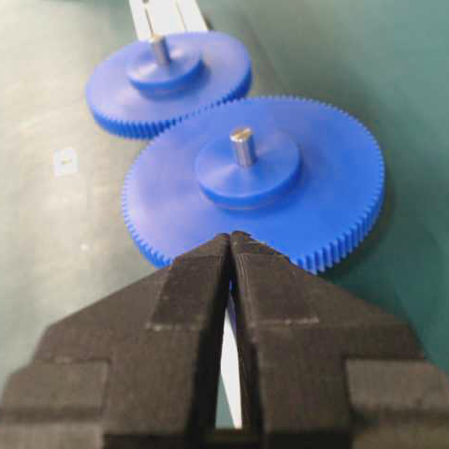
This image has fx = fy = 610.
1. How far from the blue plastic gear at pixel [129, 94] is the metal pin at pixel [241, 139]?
13.6 centimetres.
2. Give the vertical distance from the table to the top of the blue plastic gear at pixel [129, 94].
6.3 centimetres.
